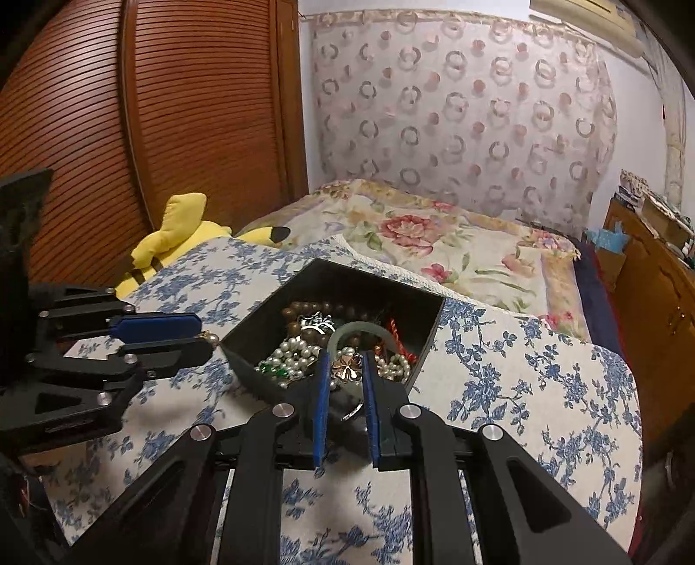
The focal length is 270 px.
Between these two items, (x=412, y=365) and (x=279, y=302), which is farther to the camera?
(x=279, y=302)

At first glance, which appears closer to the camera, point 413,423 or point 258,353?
point 413,423

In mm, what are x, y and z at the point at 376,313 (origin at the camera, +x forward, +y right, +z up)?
(246, 28, -19)

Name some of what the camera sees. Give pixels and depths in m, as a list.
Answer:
- clover-shaped charm [347, 365]: 0.192 m

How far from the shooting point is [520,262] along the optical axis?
83.7 cm

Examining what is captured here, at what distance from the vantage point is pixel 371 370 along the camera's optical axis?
0.105m

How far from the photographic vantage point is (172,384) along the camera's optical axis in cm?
20.7

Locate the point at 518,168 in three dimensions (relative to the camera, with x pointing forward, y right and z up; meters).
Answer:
(1.424, 1.196, 0.862)

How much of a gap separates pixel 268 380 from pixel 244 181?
1.083 meters

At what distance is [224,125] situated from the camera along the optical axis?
0.809 meters

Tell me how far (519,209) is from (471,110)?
0.791 metres

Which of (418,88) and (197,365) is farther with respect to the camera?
(418,88)

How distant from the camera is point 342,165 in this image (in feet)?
6.738

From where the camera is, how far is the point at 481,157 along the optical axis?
152.2 centimetres

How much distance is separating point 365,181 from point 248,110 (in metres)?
0.712

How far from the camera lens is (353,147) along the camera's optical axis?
1.913 m

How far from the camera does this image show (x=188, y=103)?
622mm

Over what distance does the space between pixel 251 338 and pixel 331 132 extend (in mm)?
2171
